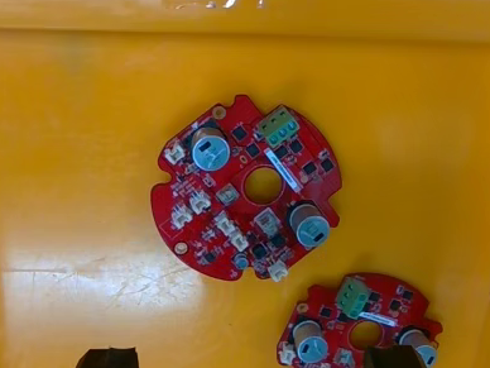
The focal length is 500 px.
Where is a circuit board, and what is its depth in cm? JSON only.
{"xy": [209, 223], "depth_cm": 23.8}
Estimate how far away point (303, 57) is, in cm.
22.5
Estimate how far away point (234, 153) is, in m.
0.231
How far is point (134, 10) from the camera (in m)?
0.152
